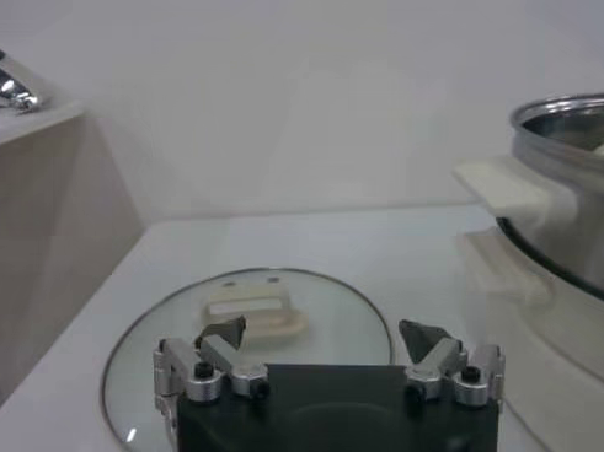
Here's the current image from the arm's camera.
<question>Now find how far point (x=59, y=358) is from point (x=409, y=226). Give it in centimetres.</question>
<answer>47.7</answer>
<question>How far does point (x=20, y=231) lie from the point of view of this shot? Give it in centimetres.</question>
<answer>72.1</answer>
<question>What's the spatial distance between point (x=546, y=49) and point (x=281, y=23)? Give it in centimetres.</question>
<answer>38.2</answer>
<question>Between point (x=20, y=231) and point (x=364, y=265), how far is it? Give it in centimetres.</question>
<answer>61.4</answer>
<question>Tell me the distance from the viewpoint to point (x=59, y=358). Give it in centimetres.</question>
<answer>41.6</answer>
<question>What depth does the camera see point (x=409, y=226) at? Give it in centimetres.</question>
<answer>61.5</answer>
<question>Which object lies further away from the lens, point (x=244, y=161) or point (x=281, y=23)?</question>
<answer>point (x=244, y=161)</answer>
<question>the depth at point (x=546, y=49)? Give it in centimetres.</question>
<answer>56.9</answer>
